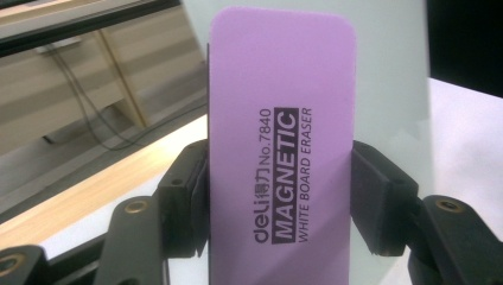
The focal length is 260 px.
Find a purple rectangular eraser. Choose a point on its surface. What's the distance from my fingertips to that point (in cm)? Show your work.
Where the fingertips would meet: pixel (273, 159), depth ≈ 11.4 cm
Purple rectangular eraser: pixel (284, 51), depth ≈ 7.9 cm
Forward = object depth - fingertip depth = 7.9 - 11.4 = -3.5 cm
Right of the fingertips ≈ 0.0 cm
Down from the fingertips ≈ -3.5 cm
Distance = √(forward² + right² + down²) = √((-3.5)² + 0.0² + (-3.5)²) = 4.9 cm
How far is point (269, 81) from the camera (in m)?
0.078
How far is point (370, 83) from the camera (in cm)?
20.0
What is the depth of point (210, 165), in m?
0.077
